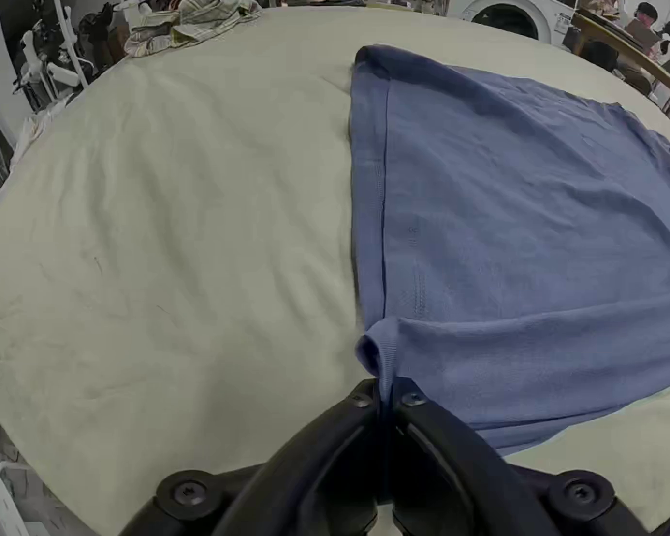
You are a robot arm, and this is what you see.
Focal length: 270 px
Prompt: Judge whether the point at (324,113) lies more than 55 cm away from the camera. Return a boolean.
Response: False

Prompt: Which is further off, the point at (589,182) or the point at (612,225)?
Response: The point at (589,182).

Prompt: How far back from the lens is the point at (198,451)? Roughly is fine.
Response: 12 cm.

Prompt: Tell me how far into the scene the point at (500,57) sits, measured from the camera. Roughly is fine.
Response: 34 cm.

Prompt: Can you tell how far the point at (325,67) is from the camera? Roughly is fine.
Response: 28 cm.

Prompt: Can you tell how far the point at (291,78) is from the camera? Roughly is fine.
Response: 27 cm.

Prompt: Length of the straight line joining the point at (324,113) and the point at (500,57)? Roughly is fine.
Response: 41 cm.

